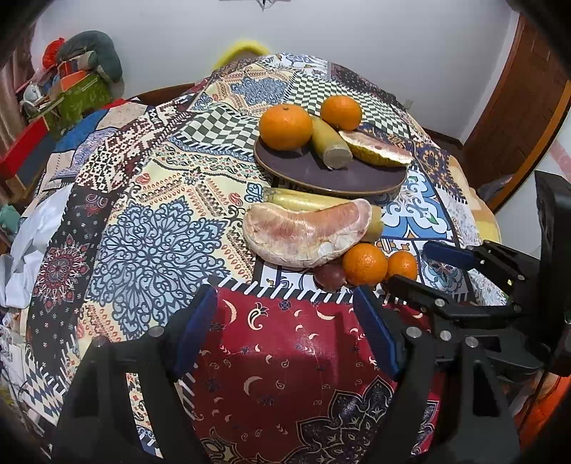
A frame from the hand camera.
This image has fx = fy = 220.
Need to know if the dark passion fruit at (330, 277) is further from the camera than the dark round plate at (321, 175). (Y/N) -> N
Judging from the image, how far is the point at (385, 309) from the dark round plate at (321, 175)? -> The actual distance between the point at (385, 309) and the dark round plate at (321, 175) is close to 18.1 cm.
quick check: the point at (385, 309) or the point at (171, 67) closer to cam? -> Of the point at (385, 309) and the point at (171, 67), the one in front from the camera's view is the point at (385, 309).
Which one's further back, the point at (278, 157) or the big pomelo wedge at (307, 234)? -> Measured from the camera, the farther of the point at (278, 157) and the big pomelo wedge at (307, 234) is the point at (278, 157).
